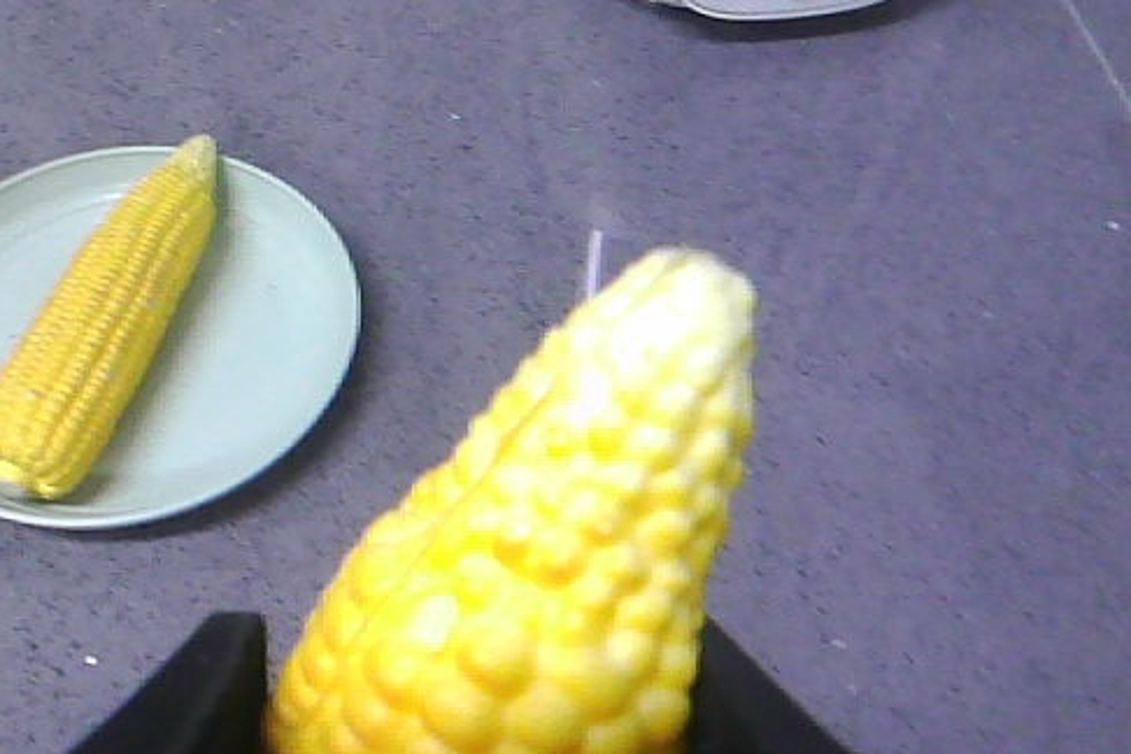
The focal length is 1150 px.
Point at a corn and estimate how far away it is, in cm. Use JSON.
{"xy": [480, 701], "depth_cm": 9.6}
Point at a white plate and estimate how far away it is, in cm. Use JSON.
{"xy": [264, 331], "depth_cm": 49.8}
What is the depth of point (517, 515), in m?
0.10
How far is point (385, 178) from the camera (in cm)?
55.8
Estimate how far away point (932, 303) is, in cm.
51.6
